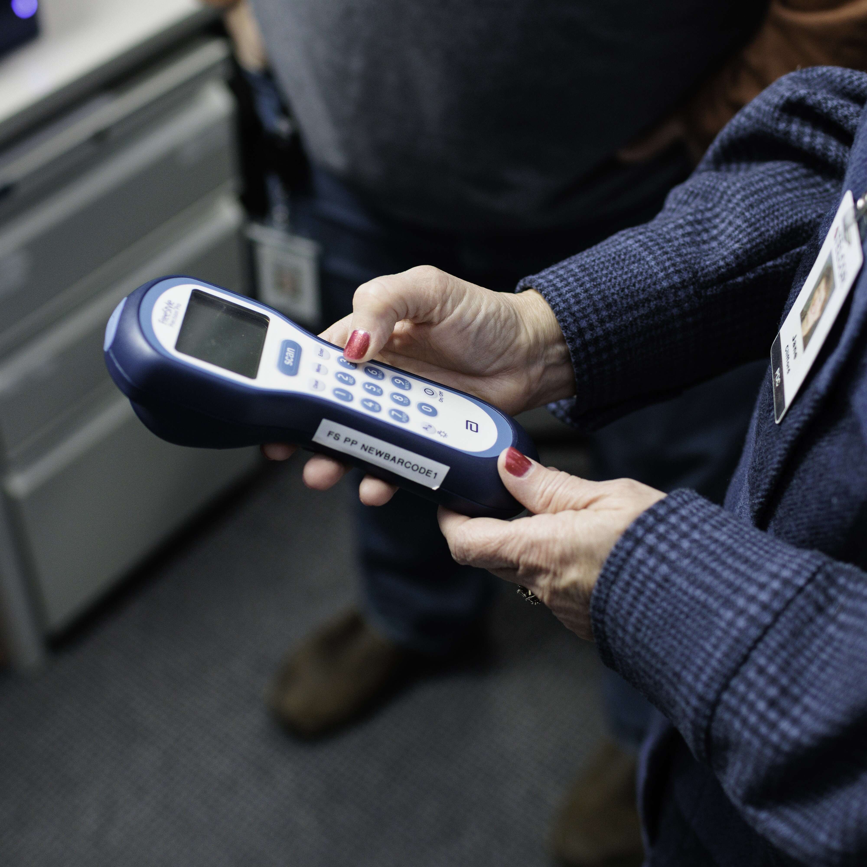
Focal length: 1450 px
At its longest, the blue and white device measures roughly 19.5 centimetres.
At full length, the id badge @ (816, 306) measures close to 9.3 centimetres.
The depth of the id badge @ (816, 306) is 57.3 centimetres.
